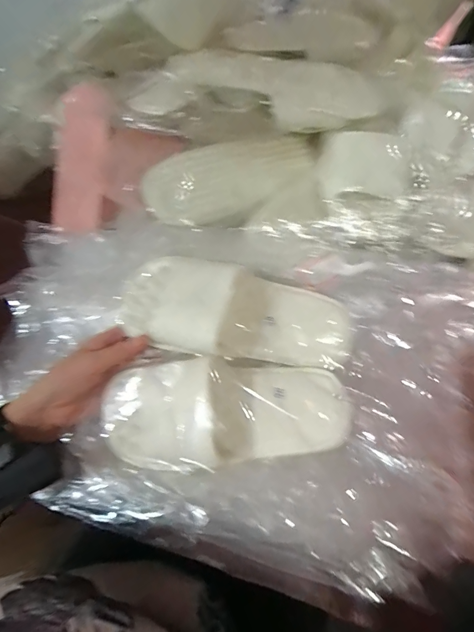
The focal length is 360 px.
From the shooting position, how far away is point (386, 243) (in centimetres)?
37.3

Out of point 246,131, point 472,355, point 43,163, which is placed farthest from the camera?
point 43,163

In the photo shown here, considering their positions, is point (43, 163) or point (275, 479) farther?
point (43, 163)

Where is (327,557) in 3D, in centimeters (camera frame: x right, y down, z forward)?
(7.8, 20.8, 30.5)

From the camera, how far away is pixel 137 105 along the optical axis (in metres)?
0.376

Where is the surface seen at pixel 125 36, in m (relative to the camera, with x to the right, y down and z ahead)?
(-0.152, -0.379, 0.483)

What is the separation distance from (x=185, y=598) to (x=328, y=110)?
23.12 inches

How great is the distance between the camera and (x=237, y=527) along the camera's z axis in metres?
0.324

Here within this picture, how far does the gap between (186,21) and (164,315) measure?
34.9cm

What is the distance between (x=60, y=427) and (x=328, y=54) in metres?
0.641

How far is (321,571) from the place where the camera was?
11.96 inches

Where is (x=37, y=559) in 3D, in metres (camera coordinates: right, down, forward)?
(-0.252, 0.306, 0.447)

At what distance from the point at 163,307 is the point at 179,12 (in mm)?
333

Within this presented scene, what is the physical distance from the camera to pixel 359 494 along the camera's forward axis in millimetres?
319

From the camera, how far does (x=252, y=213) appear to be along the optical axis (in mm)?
412

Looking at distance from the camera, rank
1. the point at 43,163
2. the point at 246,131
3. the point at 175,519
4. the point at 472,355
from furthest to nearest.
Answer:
the point at 43,163 → the point at 246,131 → the point at 472,355 → the point at 175,519

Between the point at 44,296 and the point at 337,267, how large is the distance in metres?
0.330

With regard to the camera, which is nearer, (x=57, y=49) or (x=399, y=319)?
(x=399, y=319)

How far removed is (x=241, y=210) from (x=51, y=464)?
1.044 ft

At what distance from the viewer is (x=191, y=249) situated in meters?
0.370

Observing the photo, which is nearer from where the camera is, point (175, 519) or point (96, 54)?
point (175, 519)

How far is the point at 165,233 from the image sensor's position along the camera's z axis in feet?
1.213

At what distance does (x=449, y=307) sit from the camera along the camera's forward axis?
14.94 inches
